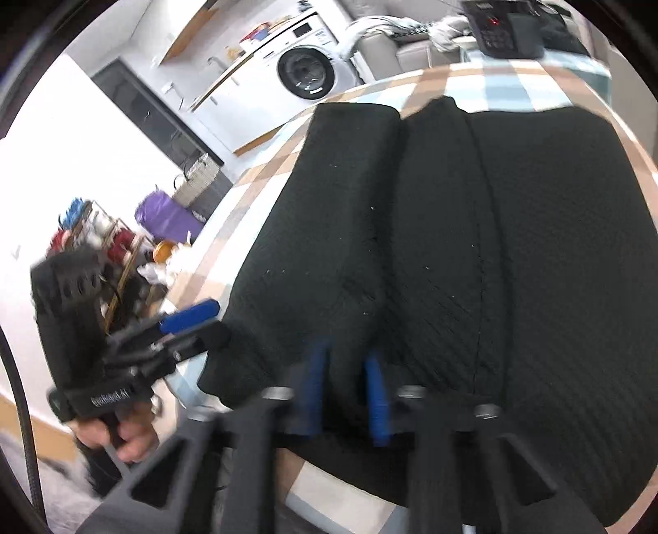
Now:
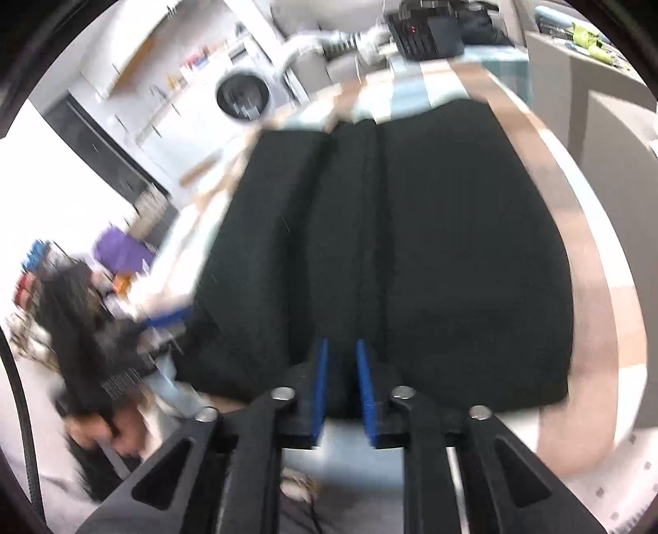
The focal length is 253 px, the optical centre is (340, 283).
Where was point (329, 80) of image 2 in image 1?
[399, 67]
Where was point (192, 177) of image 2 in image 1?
[248, 150]
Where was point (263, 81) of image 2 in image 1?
[328, 59]
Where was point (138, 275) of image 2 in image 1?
[180, 246]
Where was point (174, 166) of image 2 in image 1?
[231, 138]
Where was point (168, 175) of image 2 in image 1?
[225, 146]
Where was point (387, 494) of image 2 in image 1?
out of view
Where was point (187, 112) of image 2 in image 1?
[247, 84]
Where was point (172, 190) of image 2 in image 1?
[226, 161]
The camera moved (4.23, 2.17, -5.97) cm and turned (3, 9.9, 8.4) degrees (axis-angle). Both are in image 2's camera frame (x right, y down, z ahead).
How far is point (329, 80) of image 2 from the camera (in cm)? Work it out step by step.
Same point in image 1: (399, 67)
Lens distortion: too large to triangulate
Estimated depth ≈ 132.5 cm
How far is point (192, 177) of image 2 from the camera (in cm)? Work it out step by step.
Same point in image 1: (248, 150)
Lens distortion: too large to triangulate
Estimated depth ≈ 264.2 cm
